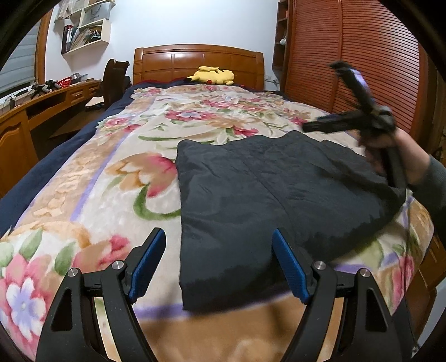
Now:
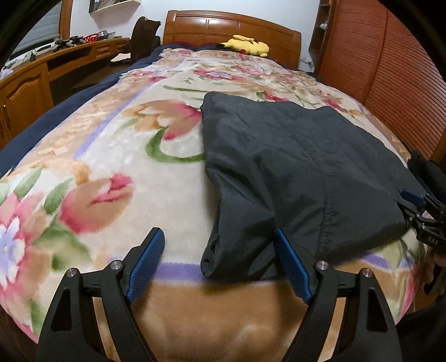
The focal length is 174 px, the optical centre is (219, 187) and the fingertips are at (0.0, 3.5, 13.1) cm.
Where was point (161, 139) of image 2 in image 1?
[145, 197]
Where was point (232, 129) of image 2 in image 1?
[203, 184]
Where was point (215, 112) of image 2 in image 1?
[188, 168]
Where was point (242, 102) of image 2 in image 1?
[211, 150]
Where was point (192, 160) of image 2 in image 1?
[176, 215]
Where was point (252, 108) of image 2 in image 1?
[221, 156]
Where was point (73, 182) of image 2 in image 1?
[77, 245]
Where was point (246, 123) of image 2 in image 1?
[216, 175]
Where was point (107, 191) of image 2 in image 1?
[110, 252]
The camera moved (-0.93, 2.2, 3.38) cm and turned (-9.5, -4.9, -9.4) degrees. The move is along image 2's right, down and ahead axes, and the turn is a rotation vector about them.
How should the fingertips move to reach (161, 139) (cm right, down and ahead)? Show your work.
Match in image 1: (145, 197)
Lens distortion: too large to triangulate
Depth ≈ 21.8 cm
Right of the camera ≈ -7.8 cm
Down from the camera ≈ -6.5 cm
From the fingertips = (right, down, depth) - fingertips = (-7.8, -6.5, 21.8) - (0.0, 3.5, 13.1) = (-7.8, -10.0, 8.7) cm
Is that point where the fingertips would close? no
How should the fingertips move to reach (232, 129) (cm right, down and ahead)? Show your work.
Match in image 1: (203, 184)
Lens distortion: too large to triangulate
Depth ≈ 16.2 cm
Right of the camera ≈ 1.3 cm
Down from the camera ≈ -5.7 cm
From the fingertips = (right, down, depth) - fingertips = (1.3, -5.7, 16.2) - (0.0, 3.5, 13.1) = (1.3, -9.2, 3.1) cm
Is that point where the fingertips would close? no
